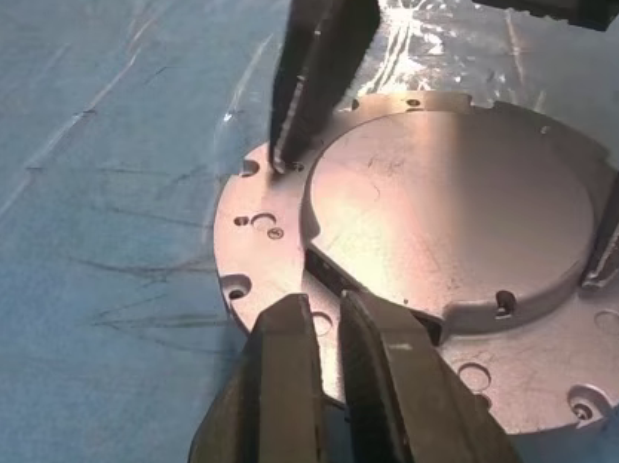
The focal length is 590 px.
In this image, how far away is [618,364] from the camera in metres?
0.100

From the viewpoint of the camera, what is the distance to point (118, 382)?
0.459ft

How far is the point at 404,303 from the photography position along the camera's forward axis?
0.102 m

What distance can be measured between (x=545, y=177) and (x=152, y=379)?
100 mm

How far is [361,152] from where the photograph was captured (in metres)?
0.128

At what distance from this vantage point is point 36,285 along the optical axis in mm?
163

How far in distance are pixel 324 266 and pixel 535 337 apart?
1.54 inches

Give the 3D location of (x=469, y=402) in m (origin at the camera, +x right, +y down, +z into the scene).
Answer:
(0.020, 0.021, 0.072)

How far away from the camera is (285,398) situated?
0.233 feet

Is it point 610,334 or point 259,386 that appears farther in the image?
point 610,334

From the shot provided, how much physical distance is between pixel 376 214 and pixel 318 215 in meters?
0.011

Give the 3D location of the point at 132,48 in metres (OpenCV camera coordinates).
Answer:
(-0.080, -0.083, 0.262)

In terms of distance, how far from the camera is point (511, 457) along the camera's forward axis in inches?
2.53

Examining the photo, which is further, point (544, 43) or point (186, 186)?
point (544, 43)

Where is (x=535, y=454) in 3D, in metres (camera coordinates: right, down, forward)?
(0.037, 0.036, 0.095)

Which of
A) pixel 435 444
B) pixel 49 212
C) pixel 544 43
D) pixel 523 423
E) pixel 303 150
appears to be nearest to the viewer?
pixel 435 444

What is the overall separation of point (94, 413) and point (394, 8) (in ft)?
0.750

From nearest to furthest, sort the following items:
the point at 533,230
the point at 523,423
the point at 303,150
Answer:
the point at 523,423 → the point at 533,230 → the point at 303,150

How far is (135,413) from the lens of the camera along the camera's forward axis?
0.134 meters

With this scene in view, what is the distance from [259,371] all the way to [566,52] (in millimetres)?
228

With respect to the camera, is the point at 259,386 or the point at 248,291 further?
the point at 248,291

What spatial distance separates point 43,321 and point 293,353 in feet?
0.338

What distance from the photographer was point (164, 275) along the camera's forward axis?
165 millimetres
